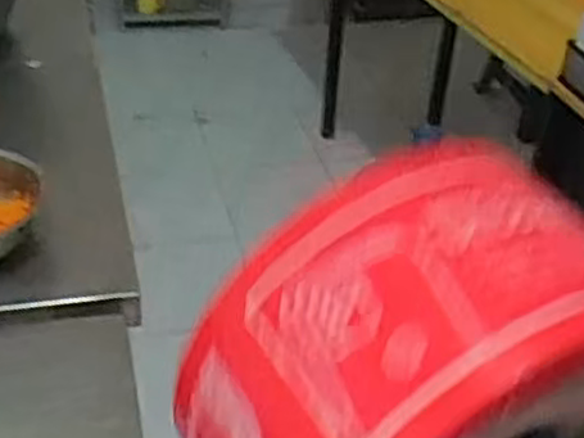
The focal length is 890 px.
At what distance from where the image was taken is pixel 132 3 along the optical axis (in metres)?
2.72

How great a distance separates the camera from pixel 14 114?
1.20 metres

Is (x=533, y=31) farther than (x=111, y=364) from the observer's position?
Yes

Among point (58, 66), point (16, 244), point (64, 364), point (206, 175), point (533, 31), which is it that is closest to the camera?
point (64, 364)

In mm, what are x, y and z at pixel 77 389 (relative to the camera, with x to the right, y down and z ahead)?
(-161, 128, 667)

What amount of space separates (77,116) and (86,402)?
64.9cm

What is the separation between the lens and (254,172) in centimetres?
219.3

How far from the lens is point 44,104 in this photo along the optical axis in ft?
3.95

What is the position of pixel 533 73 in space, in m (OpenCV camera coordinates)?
(0.350, -0.213, 1.328)

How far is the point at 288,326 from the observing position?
0.16 m

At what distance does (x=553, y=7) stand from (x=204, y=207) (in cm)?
89.1

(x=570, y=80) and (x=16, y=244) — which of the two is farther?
(x=570, y=80)

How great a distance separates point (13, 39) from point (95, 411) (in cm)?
64.5

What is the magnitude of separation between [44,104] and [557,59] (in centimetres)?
87.9

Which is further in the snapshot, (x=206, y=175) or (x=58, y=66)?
(x=206, y=175)

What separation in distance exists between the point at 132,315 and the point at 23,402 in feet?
0.43

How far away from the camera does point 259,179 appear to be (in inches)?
86.43

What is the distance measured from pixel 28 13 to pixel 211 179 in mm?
1033

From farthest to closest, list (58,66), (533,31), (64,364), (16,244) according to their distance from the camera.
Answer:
(533,31) > (58,66) > (16,244) > (64,364)

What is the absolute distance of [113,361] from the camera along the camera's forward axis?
2.313ft

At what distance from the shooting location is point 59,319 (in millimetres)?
732

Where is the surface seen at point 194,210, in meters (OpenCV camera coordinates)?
(-0.227, -0.021, 2.059)

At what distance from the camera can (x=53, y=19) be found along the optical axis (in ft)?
3.83
